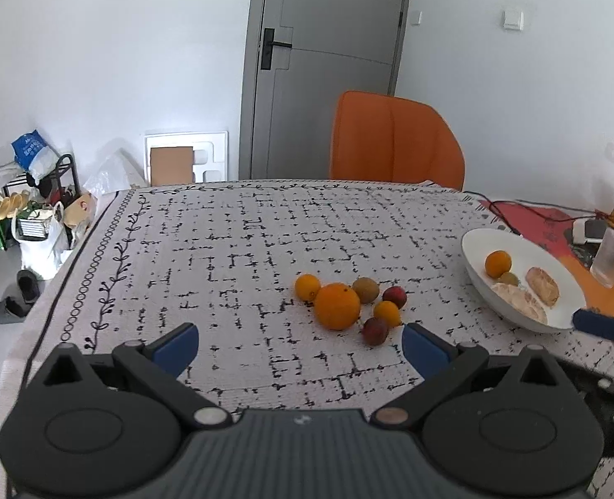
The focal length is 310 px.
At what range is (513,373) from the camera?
67 millimetres

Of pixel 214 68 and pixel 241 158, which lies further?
pixel 241 158

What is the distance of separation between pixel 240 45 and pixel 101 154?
984mm

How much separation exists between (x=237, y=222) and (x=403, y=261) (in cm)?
21.9

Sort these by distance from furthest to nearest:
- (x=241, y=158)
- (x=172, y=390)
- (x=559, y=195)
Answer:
(x=241, y=158) → (x=559, y=195) → (x=172, y=390)

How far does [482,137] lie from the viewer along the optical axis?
3.545 feet

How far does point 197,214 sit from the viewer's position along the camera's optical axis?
0.410 meters

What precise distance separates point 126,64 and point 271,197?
57.13 inches

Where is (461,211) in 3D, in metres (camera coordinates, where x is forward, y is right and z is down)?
(0.530, 0.292, -0.073)

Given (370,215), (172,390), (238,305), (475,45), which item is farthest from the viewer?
(475,45)

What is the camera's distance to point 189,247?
34.4cm

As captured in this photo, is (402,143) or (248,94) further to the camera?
(248,94)

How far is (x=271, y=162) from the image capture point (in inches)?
68.62

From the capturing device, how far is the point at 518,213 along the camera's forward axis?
61.9 centimetres

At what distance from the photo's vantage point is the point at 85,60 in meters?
1.093

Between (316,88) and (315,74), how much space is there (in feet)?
0.258

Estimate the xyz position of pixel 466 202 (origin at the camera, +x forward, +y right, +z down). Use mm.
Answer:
(565, 324, -97)

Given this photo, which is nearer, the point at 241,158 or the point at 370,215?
the point at 370,215

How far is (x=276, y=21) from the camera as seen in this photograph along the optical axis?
4.226 feet

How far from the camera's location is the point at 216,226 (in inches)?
15.24

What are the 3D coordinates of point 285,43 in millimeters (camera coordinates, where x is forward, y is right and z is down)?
(1369, -111, -1086)

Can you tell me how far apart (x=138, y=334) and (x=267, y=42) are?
5.270ft

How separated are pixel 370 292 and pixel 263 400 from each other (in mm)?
147
